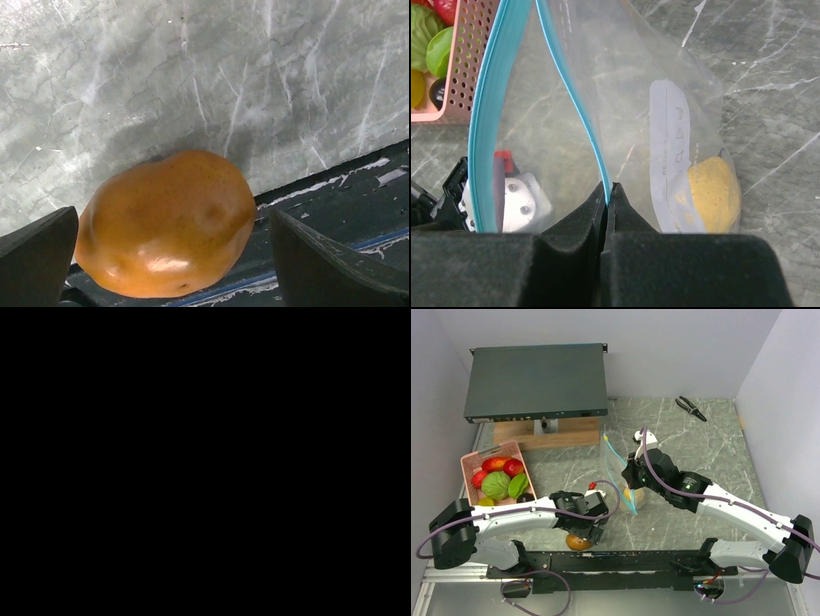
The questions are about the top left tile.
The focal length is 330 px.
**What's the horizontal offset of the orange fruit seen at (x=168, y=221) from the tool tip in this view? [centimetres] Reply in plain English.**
Centering the tool tip on the orange fruit seen at (x=168, y=221) calls for a sideways translation of 0.1 cm to the left.

